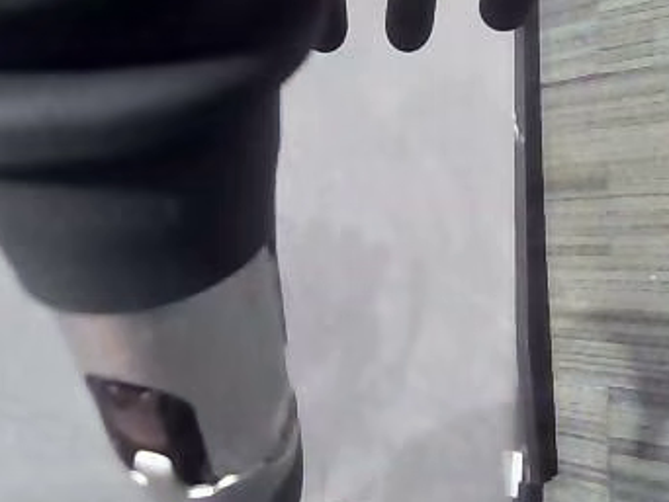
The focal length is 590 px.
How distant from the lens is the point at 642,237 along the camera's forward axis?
61.9 centimetres

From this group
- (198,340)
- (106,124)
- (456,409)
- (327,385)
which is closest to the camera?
(106,124)

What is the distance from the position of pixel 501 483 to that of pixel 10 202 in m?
0.645

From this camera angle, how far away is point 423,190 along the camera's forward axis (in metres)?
0.510

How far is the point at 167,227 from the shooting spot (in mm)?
58

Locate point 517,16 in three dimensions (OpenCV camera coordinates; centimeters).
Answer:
(5.2, -6.6, 16.2)

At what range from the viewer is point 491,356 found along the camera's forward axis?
23.99 inches

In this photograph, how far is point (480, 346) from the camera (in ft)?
1.935

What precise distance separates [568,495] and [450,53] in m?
0.474

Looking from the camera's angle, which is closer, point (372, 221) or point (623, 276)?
point (372, 221)

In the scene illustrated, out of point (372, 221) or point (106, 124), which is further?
point (372, 221)

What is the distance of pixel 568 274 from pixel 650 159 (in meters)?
0.149

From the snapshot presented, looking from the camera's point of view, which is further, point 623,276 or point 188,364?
point 623,276

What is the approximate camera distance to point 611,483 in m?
0.625

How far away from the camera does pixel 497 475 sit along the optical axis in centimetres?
61.3

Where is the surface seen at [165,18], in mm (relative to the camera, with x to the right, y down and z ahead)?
(-14, -19, 47)

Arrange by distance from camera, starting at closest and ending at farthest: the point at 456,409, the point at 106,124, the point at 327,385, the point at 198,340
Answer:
the point at 106,124 < the point at 198,340 < the point at 327,385 < the point at 456,409

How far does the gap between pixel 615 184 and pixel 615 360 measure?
185 mm

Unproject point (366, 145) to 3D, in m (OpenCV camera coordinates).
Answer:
(0.025, -0.082, 0.448)

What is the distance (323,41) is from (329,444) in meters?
0.321

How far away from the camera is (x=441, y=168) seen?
1.751 feet

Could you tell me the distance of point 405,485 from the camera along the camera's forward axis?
49.2 centimetres

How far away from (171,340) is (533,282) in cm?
64.9
